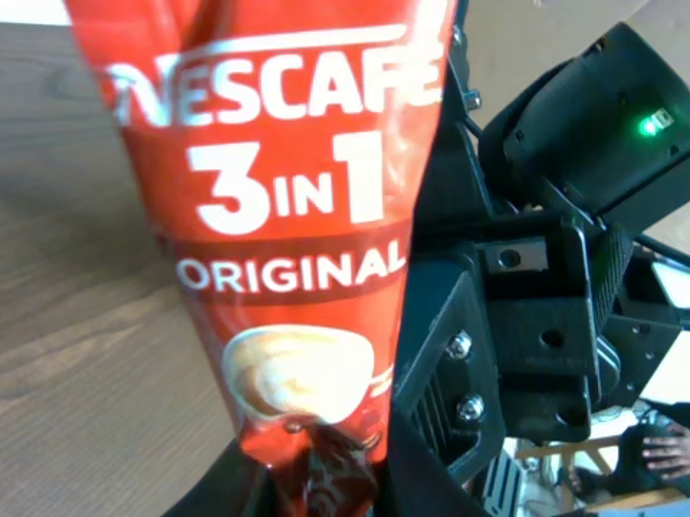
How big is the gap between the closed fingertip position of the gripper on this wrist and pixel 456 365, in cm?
4.6

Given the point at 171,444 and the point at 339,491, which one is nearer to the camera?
the point at 339,491

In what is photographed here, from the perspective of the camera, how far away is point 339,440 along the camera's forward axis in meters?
0.070

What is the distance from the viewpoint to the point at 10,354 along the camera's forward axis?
31.6 centimetres

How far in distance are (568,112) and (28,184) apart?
0.421 m

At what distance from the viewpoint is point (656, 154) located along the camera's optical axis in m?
0.166

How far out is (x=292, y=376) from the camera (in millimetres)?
65

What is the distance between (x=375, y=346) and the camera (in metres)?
0.068

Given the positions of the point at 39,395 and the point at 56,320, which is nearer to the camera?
the point at 39,395

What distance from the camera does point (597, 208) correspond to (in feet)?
0.581

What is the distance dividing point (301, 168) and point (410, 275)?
3.14 inches

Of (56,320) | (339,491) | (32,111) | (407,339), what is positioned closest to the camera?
(339,491)

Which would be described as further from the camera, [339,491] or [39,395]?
[39,395]

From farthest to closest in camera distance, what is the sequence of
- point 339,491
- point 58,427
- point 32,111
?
point 32,111
point 58,427
point 339,491

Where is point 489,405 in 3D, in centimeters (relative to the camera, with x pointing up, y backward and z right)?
(-4.1, -13.3, 4.0)

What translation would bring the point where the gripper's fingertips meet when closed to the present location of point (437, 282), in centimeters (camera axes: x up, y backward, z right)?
(2.8, -3.0, 3.0)

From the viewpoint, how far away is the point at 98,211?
0.428m

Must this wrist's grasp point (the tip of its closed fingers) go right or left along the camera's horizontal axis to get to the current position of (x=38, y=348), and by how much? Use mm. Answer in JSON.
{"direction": "left", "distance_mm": 220}

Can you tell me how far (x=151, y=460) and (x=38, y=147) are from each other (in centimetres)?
30.3

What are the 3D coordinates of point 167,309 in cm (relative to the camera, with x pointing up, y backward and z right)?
(-4.7, -42.3, -16.4)

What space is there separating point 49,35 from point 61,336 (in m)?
0.371

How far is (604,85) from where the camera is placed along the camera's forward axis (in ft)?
0.545

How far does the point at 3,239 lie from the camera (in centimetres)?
35.4

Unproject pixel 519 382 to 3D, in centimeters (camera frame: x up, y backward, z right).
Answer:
(-3.9, -14.7, 5.4)

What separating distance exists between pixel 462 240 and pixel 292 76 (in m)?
0.099

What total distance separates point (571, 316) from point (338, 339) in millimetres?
100

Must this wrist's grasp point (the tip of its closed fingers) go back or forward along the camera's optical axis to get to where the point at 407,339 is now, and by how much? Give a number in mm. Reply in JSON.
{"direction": "forward", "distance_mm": 20}
